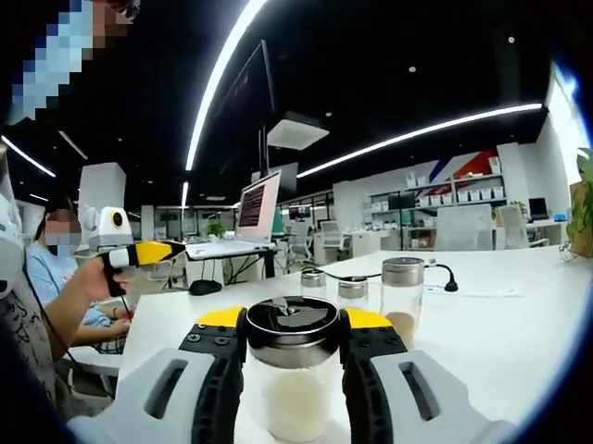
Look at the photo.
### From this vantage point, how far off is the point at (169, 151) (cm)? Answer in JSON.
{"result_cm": 338}

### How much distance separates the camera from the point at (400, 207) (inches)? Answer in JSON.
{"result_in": 135}

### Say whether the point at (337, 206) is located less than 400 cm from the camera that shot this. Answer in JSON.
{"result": false}

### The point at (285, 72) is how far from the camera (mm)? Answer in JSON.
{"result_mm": 1968}

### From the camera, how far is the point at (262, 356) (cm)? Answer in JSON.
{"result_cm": 8}

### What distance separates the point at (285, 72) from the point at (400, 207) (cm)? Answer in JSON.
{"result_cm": 310}

